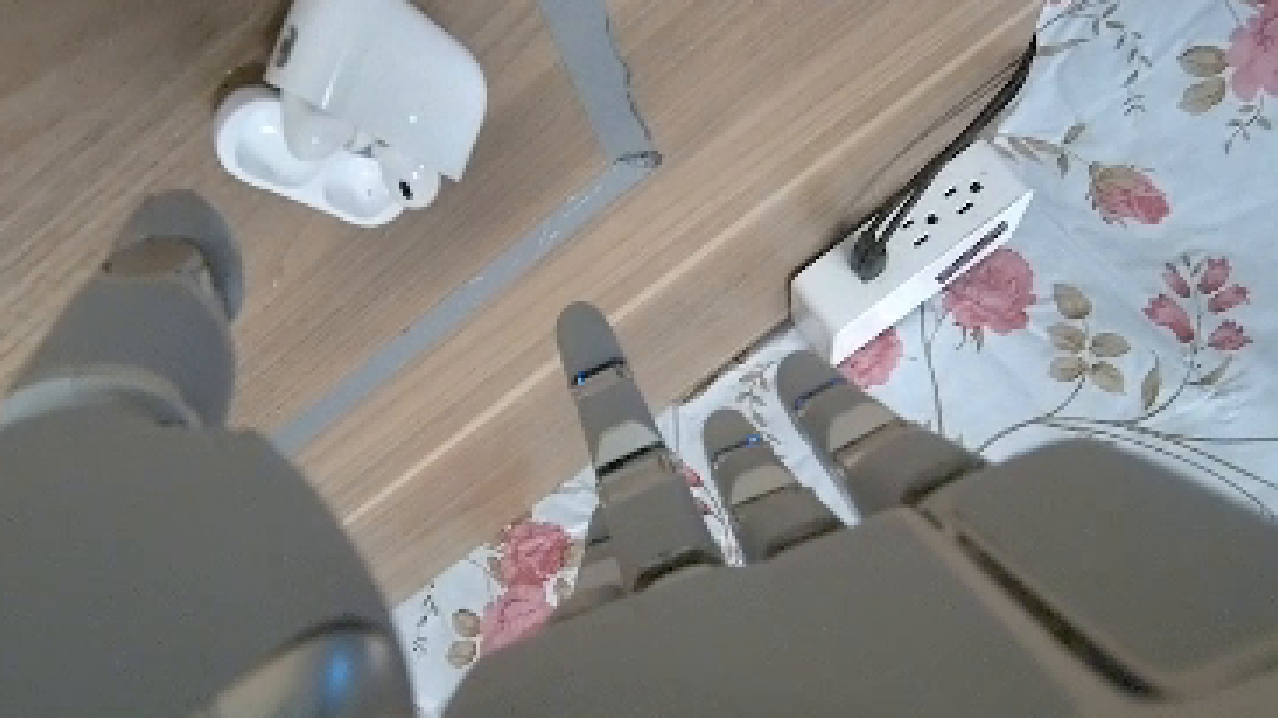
Q1. If the power strip tows the AirPod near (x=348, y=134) behind it, which way is the pair heading in the image, left or right?
A1. right

Q2. If I poke the left side of the AirPod, as seen in the image, does it move closer to the power strip?
A2. yes

Q3. Would the lens need a shorter focus distance for the power strip than for the AirPod?
A3. no

